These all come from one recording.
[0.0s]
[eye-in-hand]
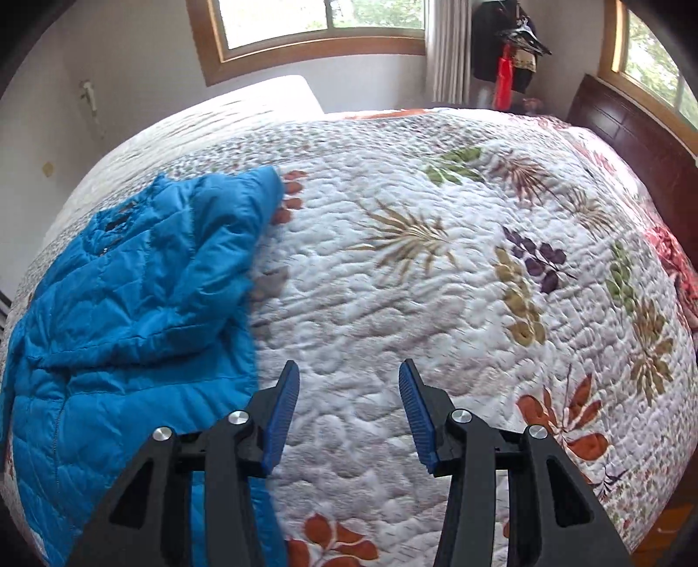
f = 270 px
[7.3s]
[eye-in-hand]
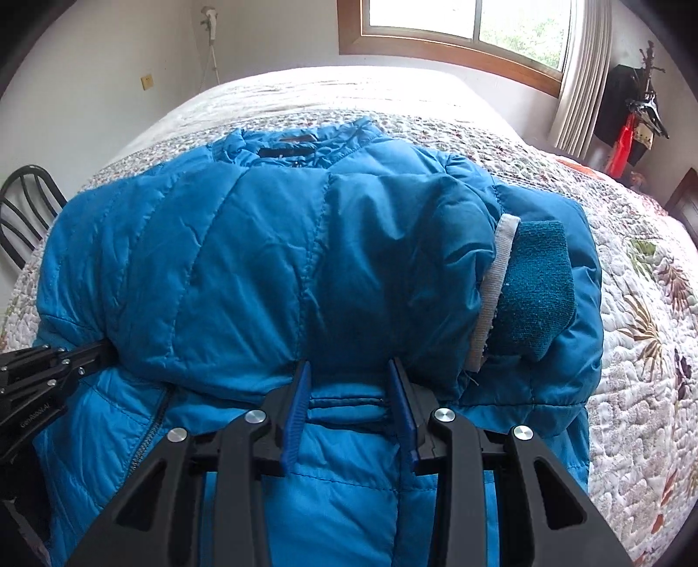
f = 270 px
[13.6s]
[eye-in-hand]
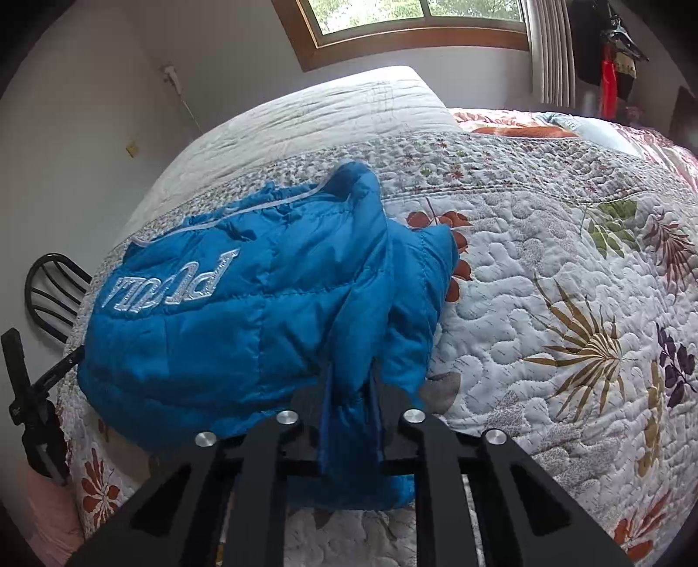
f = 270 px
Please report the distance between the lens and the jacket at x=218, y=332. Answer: 0.136 m.
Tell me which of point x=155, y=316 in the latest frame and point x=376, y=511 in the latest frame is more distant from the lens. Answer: Point x=155, y=316 in the latest frame.
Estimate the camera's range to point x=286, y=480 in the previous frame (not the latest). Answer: 0.083 m.
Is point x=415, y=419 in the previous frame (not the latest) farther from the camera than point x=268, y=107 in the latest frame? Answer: No.
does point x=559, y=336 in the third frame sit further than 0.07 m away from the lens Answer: Yes.
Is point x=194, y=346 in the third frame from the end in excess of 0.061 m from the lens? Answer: Yes.
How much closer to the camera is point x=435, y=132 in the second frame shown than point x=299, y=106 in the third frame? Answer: 0.314 m.
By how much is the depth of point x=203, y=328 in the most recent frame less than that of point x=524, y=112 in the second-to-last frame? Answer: 1.018 m.
